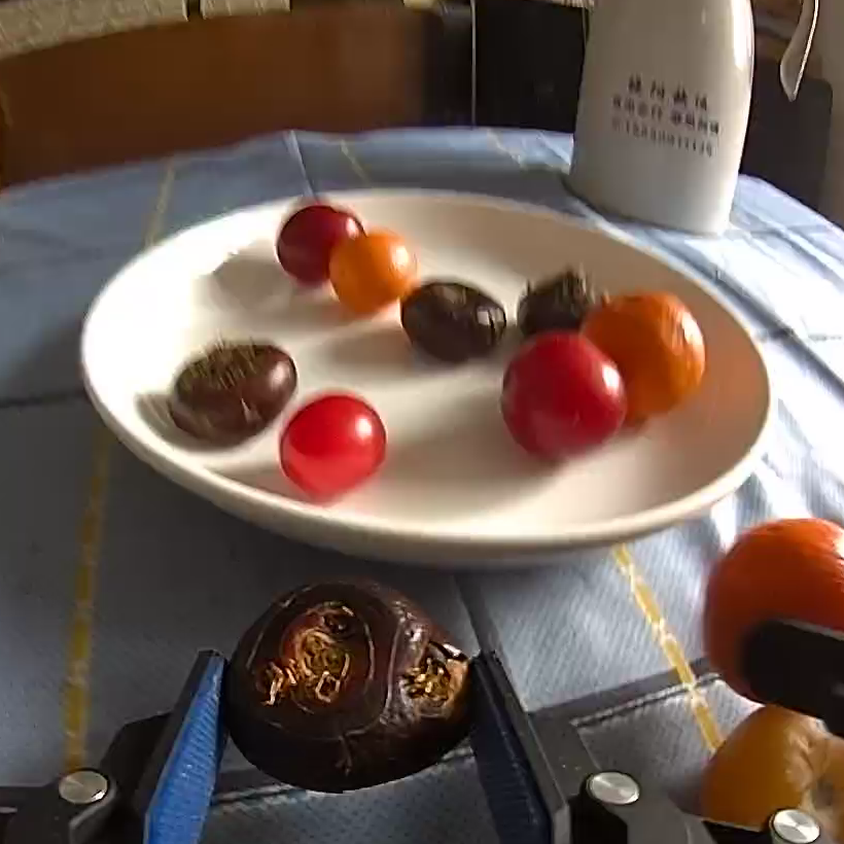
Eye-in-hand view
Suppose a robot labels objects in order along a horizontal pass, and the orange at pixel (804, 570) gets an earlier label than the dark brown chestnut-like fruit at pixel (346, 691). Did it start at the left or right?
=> right
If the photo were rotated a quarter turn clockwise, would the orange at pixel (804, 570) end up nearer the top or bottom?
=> bottom
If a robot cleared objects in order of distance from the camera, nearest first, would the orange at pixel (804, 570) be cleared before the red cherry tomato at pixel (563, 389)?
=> yes
